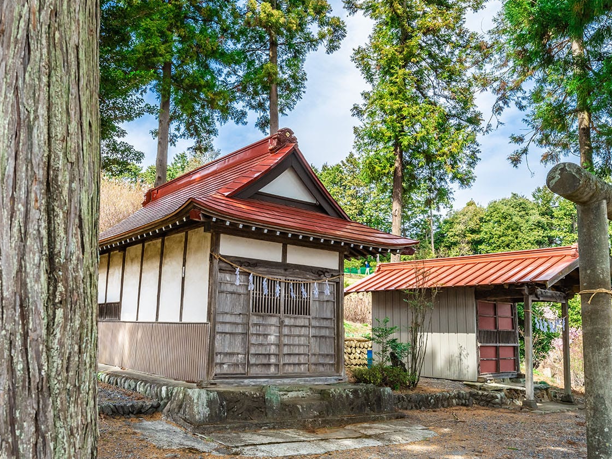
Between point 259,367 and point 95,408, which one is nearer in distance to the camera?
point 95,408

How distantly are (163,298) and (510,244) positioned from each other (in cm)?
2233

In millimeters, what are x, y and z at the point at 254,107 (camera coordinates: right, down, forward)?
(-1965, -4460, 18241)

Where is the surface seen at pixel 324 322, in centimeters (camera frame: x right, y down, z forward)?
(30, 171, 910)

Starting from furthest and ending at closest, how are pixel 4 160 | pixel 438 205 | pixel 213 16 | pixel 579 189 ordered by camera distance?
pixel 438 205 > pixel 213 16 > pixel 579 189 > pixel 4 160

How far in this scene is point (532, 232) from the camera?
26.5 m

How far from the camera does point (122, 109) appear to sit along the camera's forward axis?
10579mm

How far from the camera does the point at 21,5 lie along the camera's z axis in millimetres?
1451

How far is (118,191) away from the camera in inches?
846

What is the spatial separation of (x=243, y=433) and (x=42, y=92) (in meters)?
6.37

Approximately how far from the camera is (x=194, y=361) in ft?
25.3

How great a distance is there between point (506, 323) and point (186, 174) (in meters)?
9.00

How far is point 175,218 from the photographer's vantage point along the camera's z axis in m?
7.41

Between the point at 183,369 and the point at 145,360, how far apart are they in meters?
1.65

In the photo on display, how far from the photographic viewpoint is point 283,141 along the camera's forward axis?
9.98 m

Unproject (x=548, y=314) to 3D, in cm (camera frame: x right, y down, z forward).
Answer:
(828, 297, 1821)

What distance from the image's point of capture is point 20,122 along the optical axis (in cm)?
139

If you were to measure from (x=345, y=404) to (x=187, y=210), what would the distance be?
4.19 meters

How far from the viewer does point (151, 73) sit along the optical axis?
901 cm

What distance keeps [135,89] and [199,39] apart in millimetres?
6804

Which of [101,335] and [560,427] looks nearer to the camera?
[560,427]

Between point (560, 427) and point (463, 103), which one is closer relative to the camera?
point (560, 427)

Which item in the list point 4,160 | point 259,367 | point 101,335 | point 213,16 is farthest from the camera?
point 213,16
